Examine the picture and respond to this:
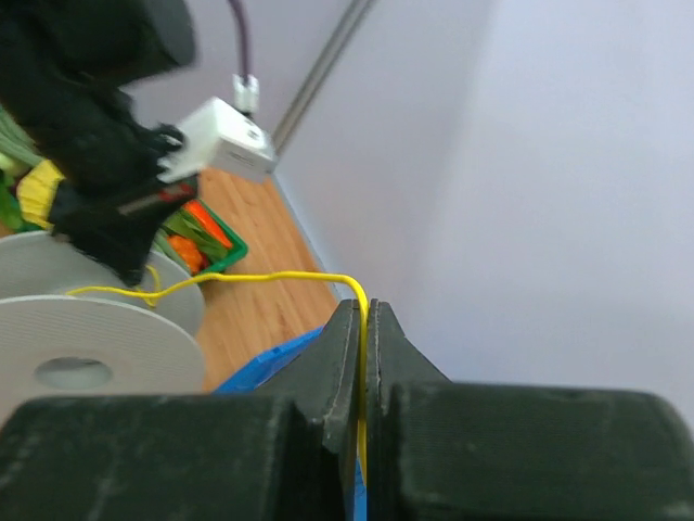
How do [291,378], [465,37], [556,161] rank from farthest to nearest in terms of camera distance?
[465,37] → [556,161] → [291,378]

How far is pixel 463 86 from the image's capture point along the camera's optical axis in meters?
0.720

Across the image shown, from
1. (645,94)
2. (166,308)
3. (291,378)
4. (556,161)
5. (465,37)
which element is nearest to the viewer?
(291,378)

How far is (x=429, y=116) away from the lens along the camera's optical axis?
0.767 metres

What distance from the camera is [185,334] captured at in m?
0.369

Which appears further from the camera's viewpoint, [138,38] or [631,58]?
[631,58]

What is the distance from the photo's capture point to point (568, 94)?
2.003 ft

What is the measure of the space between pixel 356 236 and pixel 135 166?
1.970 ft

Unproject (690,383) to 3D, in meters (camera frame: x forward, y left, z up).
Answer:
(0.519, -0.396, -0.142)

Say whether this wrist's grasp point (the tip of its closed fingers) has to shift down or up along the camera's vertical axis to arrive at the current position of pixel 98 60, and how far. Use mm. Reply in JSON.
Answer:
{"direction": "up", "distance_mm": 121}

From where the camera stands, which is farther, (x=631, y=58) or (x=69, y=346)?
(x=631, y=58)

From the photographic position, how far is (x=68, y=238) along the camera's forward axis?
328 millimetres

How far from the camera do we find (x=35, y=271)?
36.8 cm

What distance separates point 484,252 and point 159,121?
2.055 feet

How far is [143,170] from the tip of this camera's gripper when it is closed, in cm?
22.4

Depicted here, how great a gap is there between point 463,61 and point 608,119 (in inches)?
9.71

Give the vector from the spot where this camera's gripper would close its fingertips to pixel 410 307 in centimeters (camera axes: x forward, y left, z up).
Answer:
(65.0, -11.1, -6.4)

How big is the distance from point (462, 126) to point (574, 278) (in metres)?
0.288

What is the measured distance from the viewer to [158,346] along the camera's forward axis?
370mm

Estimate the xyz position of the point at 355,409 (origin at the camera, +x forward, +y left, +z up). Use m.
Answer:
(0.094, -0.002, -0.030)

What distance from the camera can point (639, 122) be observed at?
552 mm

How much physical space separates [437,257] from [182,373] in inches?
18.53

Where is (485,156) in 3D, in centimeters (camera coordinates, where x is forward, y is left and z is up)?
(69.8, -21.1, 15.7)

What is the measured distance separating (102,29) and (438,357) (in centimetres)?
65.5

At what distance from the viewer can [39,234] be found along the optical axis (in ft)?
1.151

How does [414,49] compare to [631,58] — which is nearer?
[631,58]

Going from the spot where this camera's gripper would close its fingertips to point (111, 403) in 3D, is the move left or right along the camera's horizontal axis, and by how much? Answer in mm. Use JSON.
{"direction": "left", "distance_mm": 17}
